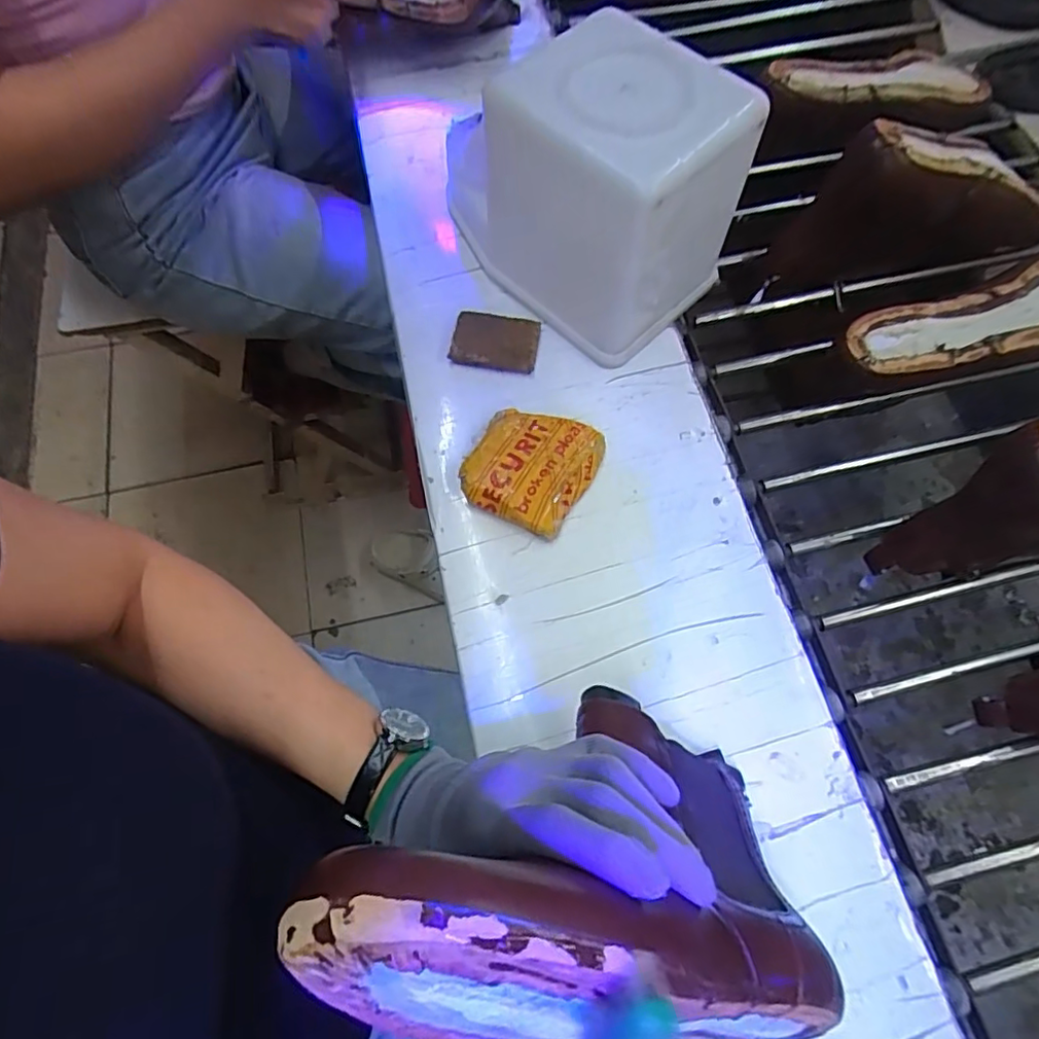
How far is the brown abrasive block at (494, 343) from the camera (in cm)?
50.6
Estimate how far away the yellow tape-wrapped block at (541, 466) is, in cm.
45.7
